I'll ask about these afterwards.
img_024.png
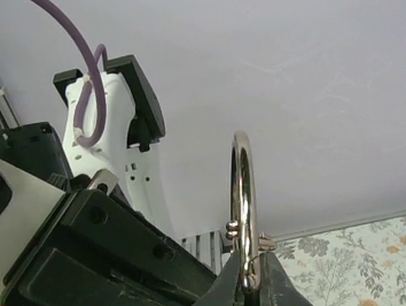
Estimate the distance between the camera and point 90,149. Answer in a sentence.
Point 90,149 is at a depth of 41.9 cm.
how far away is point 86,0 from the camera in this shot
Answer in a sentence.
The distance between the lens and point 86,0 is 74.9 cm.
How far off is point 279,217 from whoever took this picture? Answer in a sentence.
Along the camera's viewing axis, point 279,217 is 92.2 cm out.
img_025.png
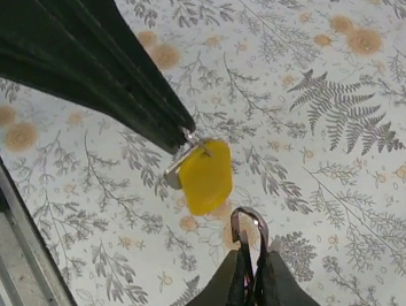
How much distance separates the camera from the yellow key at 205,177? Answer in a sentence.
From the look of it, the yellow key at 205,177 is 16.5 cm from the camera.
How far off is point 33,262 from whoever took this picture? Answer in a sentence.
The distance between the lens and point 33,262 is 49.3 cm.
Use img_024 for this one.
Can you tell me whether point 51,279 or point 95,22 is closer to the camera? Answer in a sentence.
In the depth comparison of point 51,279 and point 95,22, the closer one is point 51,279.
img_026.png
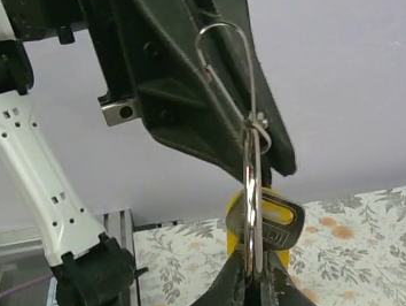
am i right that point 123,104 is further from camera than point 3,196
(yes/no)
No
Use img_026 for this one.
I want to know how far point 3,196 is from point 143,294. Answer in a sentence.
The direct distance between point 3,196 and point 143,294 works out to 33.7 cm.
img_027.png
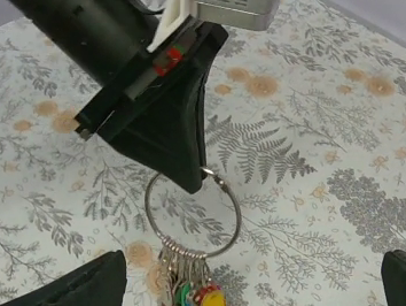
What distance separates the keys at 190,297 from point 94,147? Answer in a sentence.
The keys at 190,297 and point 94,147 sit about 25.5 cm from each other.
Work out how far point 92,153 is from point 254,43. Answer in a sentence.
Point 92,153 and point 254,43 sit about 30.5 cm from each other.
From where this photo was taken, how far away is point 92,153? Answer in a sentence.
Point 92,153 appears at a camera distance of 57.1 cm.
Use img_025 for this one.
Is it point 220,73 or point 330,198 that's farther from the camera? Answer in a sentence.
Ranking point 220,73 and point 330,198 by depth, the farther comes out as point 220,73.
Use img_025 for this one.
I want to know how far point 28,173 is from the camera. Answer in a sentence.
From where the picture was taken, point 28,173 is about 54.5 cm away.
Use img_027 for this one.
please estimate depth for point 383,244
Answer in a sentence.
Point 383,244 is at a depth of 46.9 cm.
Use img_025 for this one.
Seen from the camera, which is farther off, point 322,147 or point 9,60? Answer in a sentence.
Of the pair point 322,147 and point 9,60, the one farther out is point 322,147.
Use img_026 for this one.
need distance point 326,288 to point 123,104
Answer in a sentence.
distance from point 326,288 to point 123,104 is roughly 52.8 cm
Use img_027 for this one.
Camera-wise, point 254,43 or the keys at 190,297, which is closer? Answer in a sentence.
The nearer to the camera, of point 254,43 and the keys at 190,297, is the keys at 190,297.
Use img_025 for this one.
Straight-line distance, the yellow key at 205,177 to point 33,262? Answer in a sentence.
The distance from the yellow key at 205,177 to point 33,262 is 39.0 cm.
